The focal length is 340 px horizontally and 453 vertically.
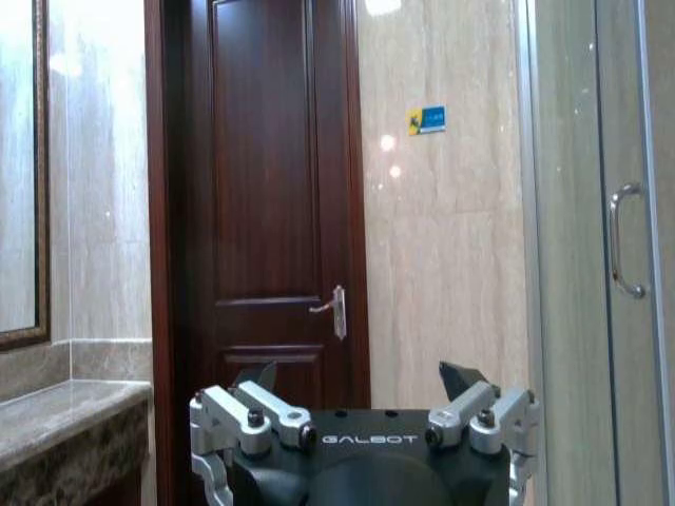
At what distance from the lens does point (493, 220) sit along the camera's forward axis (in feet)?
3.626

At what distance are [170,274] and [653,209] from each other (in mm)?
1402

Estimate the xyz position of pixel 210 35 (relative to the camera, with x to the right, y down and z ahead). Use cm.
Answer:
(-54.5, -70.1, 142.0)

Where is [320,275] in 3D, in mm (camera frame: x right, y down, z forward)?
(-79, 47, 1294)

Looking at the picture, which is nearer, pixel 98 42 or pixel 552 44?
pixel 552 44

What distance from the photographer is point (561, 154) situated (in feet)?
3.378

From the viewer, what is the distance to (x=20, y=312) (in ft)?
4.483

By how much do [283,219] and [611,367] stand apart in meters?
1.043

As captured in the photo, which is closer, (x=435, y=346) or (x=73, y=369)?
(x=435, y=346)

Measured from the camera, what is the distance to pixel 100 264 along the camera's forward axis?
1353 millimetres

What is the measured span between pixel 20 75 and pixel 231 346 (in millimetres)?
1134

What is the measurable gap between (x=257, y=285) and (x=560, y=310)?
102.6 centimetres

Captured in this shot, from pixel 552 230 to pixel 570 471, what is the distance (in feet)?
1.688

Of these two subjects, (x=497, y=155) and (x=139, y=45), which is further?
(x=139, y=45)

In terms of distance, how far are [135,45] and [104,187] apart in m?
0.443

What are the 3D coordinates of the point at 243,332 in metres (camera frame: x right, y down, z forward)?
(-0.383, 0.216, 1.338)

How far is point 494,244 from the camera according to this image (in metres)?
1.101

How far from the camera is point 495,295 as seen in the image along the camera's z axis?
109.3 cm

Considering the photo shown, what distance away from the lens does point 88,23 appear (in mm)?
1404

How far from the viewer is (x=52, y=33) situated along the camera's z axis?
1384mm

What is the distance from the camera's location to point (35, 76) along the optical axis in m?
1.283
